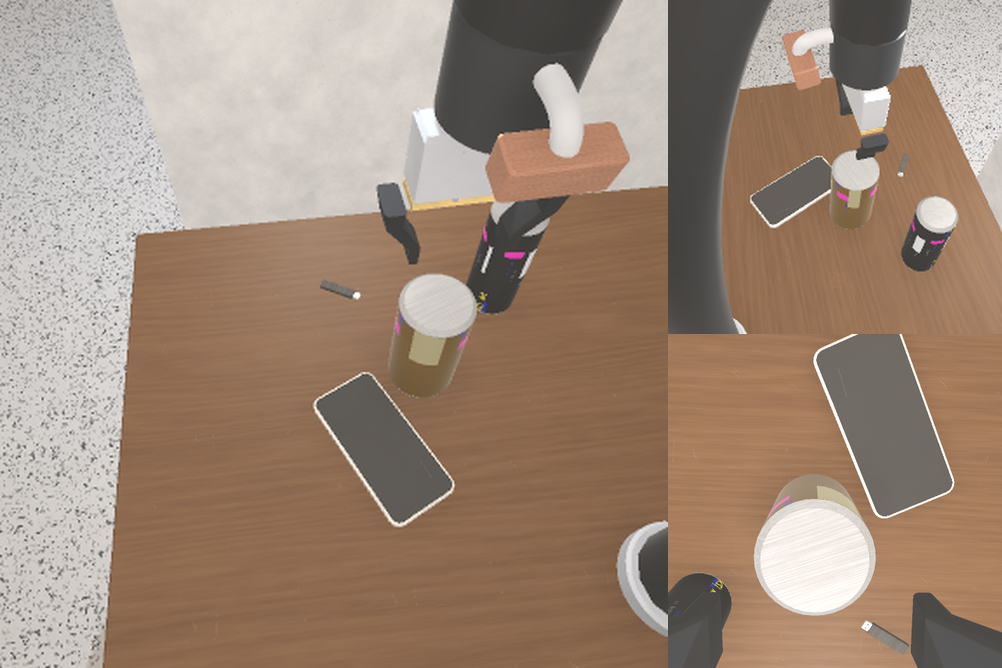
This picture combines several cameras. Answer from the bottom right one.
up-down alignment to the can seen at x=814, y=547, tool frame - up: 0.4 cm
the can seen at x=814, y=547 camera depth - 20.5 cm
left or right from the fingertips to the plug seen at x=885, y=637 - right
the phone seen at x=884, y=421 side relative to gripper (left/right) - right
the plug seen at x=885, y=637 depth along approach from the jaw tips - 19.6 cm
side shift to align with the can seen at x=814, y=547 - left: 0.1 cm
